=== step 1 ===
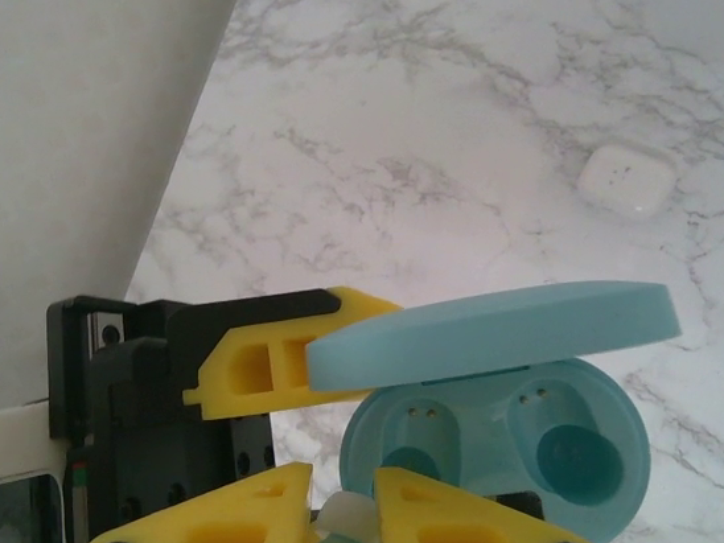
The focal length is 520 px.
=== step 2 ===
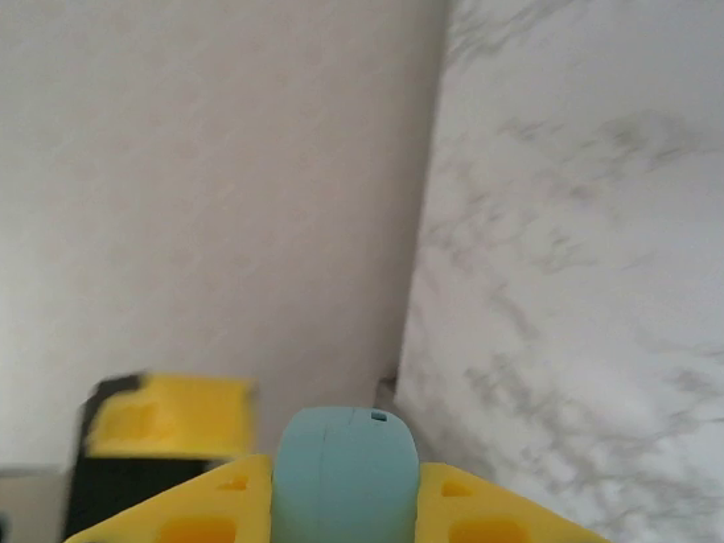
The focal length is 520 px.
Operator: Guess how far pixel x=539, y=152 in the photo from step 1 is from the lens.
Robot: 43.3 cm
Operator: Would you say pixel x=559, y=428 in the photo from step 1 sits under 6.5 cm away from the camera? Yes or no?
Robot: no
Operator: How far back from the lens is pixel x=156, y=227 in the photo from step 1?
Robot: 64.3 cm
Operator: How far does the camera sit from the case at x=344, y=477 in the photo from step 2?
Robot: 7.8 cm
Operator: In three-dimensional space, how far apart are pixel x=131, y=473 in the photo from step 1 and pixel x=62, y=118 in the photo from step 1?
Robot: 58.9 cm
